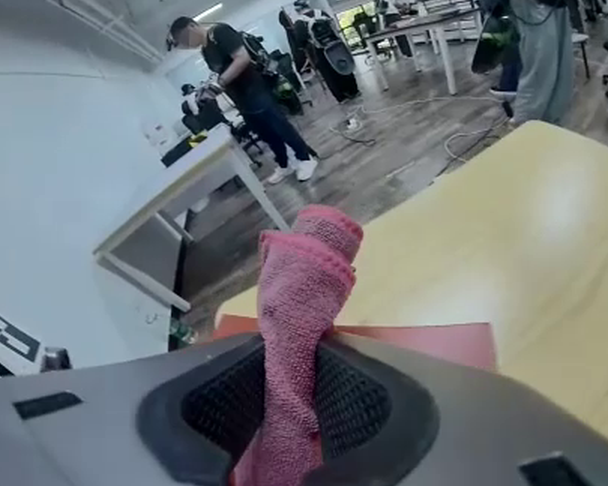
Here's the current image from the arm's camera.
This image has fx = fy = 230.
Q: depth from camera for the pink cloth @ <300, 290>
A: about 0.10 meters
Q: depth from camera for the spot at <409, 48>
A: about 2.83 meters
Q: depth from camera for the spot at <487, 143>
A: about 1.19 meters
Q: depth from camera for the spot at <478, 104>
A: about 1.47 meters
